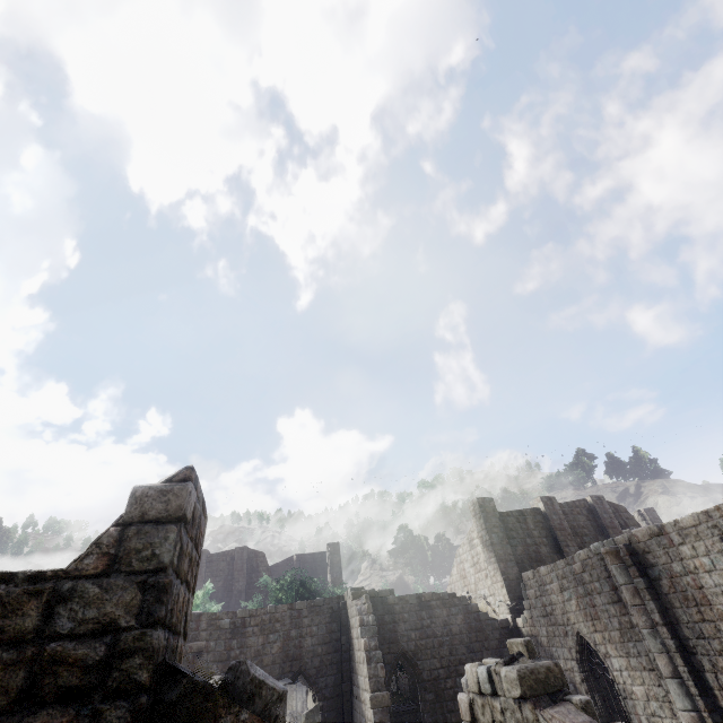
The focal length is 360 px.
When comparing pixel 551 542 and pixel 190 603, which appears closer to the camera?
pixel 190 603

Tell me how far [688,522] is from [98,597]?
16.3 metres

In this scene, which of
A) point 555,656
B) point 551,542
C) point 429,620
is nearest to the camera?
point 555,656

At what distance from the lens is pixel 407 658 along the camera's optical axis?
18.9 metres

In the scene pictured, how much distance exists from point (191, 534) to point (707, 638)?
16405 millimetres

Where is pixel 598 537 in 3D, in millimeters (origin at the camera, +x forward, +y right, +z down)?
(25281, 16551, 12285)

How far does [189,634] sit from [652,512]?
38.0m

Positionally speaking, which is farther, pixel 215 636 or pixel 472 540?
pixel 472 540

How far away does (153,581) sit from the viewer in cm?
278

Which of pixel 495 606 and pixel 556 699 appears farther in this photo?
pixel 495 606

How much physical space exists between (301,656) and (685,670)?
51.3ft

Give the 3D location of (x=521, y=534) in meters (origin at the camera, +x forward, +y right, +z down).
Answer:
(24.22, 10.71, 11.62)

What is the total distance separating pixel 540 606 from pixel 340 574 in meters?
29.4

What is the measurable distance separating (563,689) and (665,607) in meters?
11.1

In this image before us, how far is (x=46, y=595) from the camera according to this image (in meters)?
2.60

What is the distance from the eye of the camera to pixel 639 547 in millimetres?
13555

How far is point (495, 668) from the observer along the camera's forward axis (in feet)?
20.1

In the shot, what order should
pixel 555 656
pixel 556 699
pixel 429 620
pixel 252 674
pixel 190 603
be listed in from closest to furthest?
pixel 252 674
pixel 190 603
pixel 556 699
pixel 555 656
pixel 429 620

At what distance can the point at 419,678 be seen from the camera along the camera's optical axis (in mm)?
18422

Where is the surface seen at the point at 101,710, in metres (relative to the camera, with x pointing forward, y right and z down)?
(2.31, -1.66, 2.23)

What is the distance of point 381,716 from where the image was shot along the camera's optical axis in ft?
43.7

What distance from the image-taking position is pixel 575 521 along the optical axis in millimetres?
25672

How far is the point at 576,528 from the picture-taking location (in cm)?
2536
